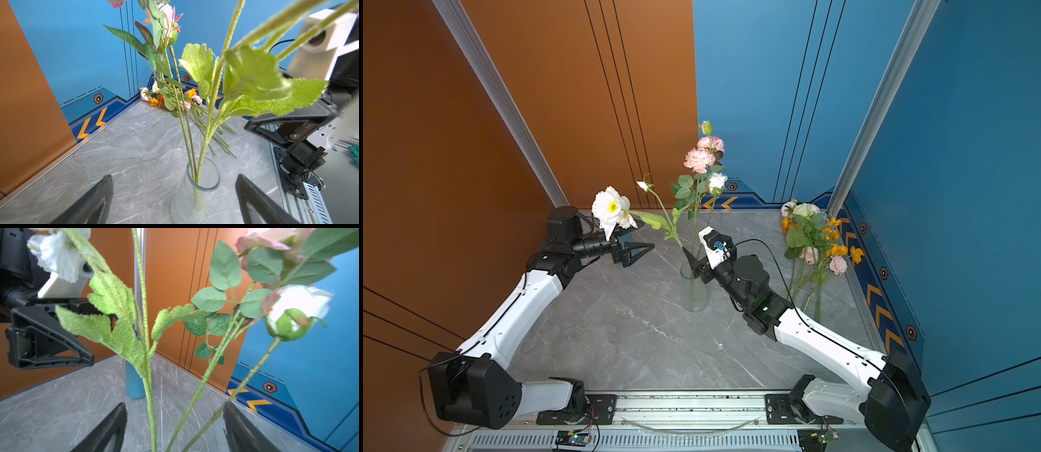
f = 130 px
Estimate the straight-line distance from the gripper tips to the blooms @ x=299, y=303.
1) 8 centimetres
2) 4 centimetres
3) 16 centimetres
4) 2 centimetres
3)
